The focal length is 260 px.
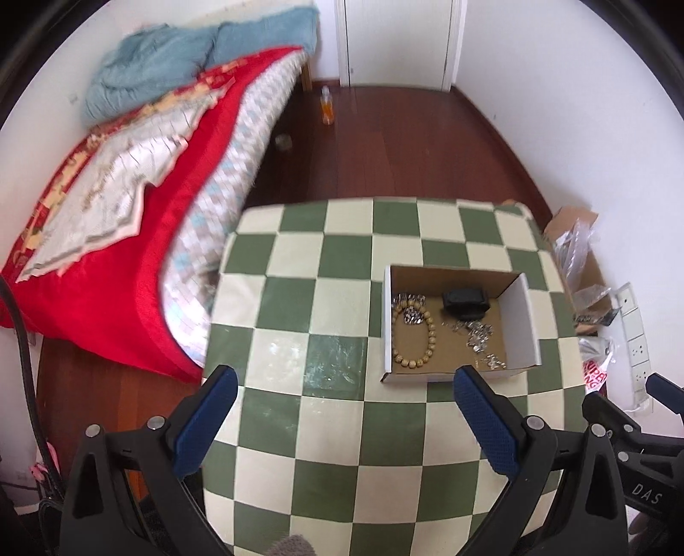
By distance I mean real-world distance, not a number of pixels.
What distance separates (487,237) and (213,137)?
24.57 inches

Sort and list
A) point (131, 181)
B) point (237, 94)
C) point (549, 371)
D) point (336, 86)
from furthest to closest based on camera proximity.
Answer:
1. point (336, 86)
2. point (237, 94)
3. point (131, 181)
4. point (549, 371)

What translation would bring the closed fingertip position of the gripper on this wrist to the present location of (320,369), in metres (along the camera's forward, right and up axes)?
(0.167, -0.027, -0.058)

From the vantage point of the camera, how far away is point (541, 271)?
34.0cm

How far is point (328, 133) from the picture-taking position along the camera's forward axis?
48.73 inches

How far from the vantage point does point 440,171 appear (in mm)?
1064

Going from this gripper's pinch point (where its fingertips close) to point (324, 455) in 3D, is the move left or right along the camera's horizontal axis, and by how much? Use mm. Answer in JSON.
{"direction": "left", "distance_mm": 21}

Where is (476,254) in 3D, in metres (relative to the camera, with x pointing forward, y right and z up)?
(0.358, 0.201, 0.053)

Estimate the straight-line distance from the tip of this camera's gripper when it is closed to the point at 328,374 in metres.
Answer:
0.18

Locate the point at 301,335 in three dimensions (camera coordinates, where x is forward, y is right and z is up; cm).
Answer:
(31.7, -5.2, -5.5)

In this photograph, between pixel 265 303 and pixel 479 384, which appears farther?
pixel 265 303

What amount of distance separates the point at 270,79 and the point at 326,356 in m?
1.01

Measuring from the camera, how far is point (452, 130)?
125.1cm

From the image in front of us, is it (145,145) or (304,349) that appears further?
(145,145)

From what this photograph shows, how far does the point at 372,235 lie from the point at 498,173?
113.4 centimetres

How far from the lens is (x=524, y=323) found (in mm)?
251

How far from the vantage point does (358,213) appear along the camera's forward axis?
400 mm

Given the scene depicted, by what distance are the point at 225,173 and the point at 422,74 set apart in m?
1.96

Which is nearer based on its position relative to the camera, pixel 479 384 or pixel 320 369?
pixel 479 384

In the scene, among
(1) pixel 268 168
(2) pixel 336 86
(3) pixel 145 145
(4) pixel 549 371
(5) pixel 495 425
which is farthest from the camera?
(2) pixel 336 86

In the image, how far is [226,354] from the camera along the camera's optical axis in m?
0.31

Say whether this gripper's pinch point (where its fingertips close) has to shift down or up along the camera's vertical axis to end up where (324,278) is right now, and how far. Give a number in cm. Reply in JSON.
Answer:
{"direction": "up", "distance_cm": 5.1}

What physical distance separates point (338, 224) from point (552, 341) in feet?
1.22

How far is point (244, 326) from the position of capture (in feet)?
1.06

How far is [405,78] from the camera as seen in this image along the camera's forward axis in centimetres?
152.9

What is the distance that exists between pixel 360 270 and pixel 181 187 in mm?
377

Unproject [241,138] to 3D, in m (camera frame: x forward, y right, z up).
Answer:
(0.540, -0.255, 0.379)
